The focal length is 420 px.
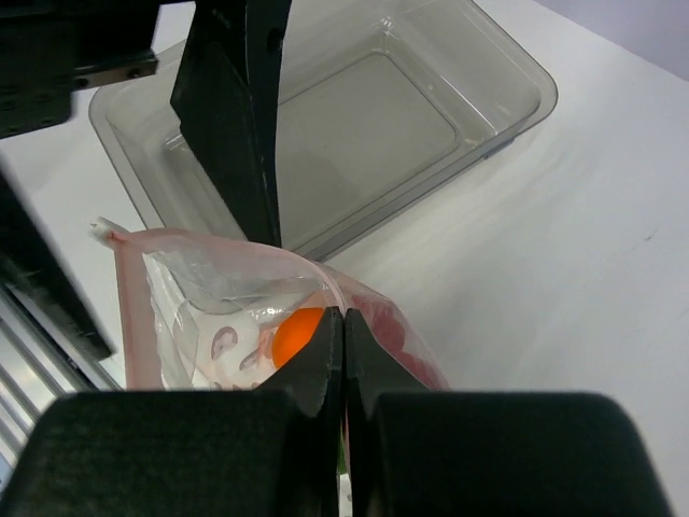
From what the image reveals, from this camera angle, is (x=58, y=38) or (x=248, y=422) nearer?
(x=248, y=422)

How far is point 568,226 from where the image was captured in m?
0.471

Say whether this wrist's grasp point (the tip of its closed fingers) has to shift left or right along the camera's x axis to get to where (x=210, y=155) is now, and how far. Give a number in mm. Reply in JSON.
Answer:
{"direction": "left", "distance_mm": 53}

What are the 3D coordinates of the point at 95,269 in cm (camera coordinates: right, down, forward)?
(-28.9, 0.8, 47.6)

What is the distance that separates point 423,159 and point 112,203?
14.86 inches

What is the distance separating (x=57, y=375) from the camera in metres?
0.438

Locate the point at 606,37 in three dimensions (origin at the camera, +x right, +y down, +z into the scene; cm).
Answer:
(34.3, -30.1, 55.5)

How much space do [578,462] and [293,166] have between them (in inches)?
19.73

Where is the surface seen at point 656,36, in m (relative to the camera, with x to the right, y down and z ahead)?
(0.381, -0.281, 0.517)

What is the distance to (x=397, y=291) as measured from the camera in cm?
45.4

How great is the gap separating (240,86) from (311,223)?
13.75 inches

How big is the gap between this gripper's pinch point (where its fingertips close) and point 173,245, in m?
0.083

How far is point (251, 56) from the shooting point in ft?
0.415

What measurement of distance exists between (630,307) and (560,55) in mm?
339

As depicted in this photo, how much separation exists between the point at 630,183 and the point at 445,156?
21.6 centimetres

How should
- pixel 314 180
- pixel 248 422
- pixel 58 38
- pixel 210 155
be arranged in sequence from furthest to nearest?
pixel 314 180, pixel 210 155, pixel 58 38, pixel 248 422

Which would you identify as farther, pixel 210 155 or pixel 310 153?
pixel 310 153

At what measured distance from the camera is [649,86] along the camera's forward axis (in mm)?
527

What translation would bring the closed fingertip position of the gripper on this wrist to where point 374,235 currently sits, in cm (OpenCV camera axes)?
(3.0, -5.1, 32.7)

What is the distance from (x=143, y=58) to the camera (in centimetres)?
14.6

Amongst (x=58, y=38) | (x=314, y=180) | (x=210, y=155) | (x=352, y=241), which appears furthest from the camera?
(x=314, y=180)

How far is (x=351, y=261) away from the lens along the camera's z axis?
467 mm

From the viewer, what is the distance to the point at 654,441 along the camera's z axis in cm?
39.8

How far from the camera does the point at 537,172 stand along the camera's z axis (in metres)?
0.494

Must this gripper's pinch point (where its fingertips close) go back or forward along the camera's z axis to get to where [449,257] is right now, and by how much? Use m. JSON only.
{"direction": "forward", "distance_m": 0.315}

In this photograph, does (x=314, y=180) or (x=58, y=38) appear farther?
(x=314, y=180)

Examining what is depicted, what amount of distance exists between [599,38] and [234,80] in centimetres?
61.3
